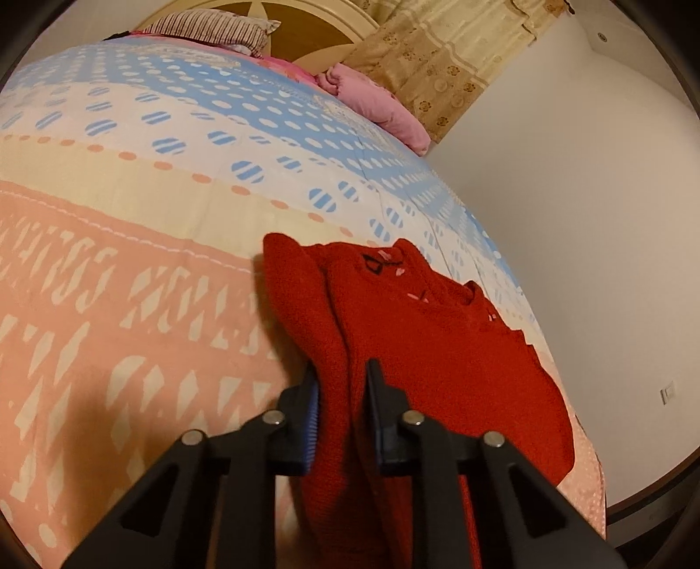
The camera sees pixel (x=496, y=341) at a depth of 27.2 centimetres.
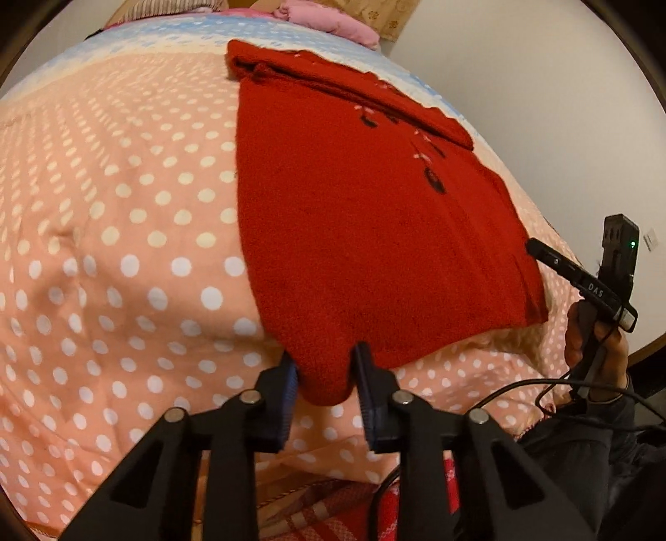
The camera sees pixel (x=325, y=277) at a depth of 12.4 centimetres.
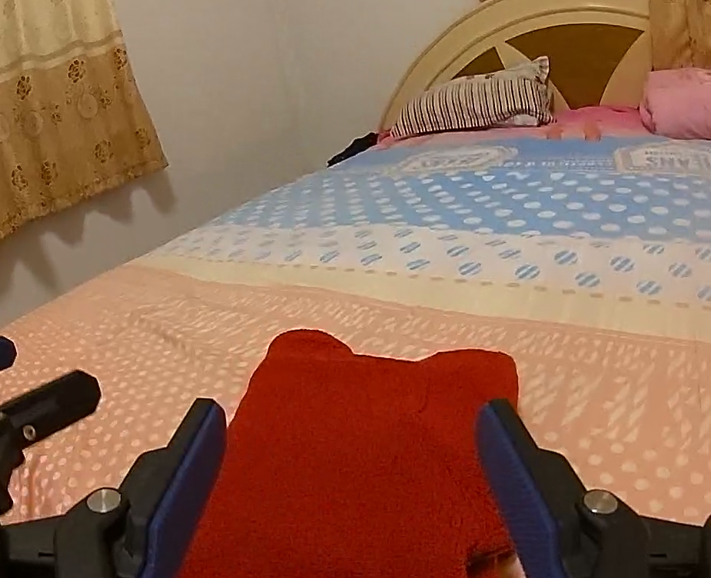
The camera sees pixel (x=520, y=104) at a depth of 151.6 centimetres.
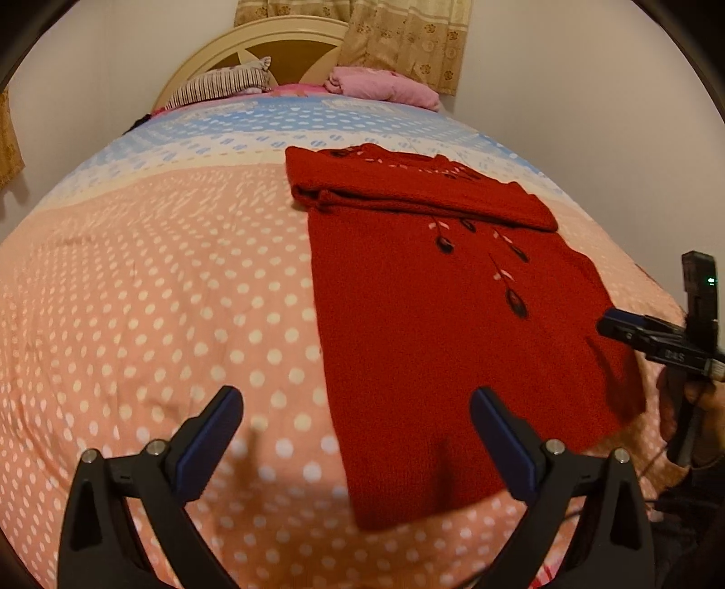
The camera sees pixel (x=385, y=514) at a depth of 11.9 centimetres.
